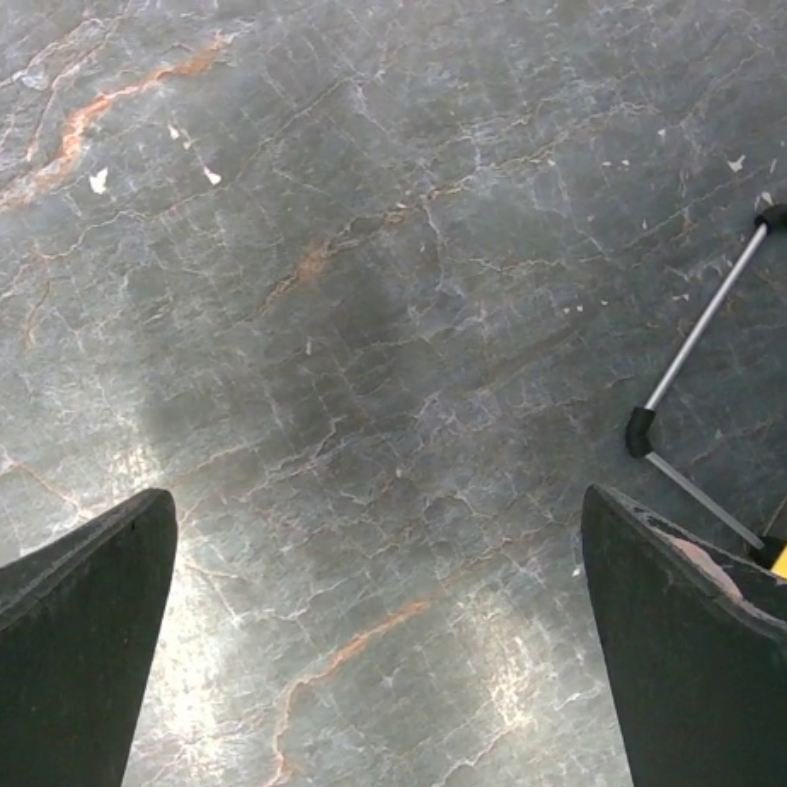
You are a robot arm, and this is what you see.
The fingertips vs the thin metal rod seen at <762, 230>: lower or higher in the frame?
lower
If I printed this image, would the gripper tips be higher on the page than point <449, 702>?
yes
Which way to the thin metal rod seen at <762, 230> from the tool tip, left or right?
right
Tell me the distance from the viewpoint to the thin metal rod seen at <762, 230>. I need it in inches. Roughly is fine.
approximately 15 inches
